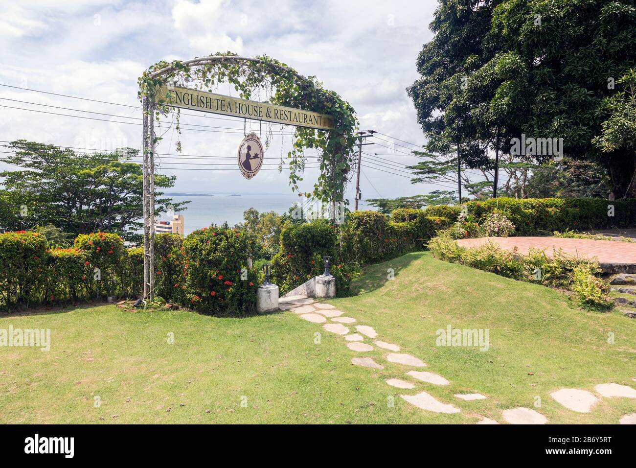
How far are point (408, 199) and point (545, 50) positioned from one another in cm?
3068

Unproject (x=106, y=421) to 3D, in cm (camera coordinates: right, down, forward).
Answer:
(-200, 177, 332)

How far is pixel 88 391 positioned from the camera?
388 centimetres

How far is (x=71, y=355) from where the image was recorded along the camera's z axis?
484 centimetres

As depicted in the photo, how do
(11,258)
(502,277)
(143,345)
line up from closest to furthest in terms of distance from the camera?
1. (143,345)
2. (11,258)
3. (502,277)

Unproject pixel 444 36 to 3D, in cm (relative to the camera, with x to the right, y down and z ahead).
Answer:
(718, -1116, 1984)

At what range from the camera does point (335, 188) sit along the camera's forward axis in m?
10.0

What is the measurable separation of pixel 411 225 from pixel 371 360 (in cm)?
791

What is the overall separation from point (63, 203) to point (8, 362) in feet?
91.2

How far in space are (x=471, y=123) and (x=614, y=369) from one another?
15.4 meters

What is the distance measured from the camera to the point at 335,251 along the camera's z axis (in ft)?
30.9

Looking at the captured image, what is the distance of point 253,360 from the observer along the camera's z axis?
4801 mm

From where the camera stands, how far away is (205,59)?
755 centimetres

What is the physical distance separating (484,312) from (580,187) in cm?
3027

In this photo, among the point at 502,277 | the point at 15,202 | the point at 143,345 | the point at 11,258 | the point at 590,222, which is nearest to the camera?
the point at 143,345

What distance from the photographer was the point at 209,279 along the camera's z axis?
6805 millimetres

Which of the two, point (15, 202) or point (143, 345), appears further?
point (15, 202)

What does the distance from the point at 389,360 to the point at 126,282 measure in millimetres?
5771

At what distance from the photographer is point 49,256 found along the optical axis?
22.1 feet

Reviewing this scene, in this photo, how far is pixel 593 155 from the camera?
14.6 m

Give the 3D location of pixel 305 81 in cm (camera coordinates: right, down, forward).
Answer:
(-33, -408, 939)
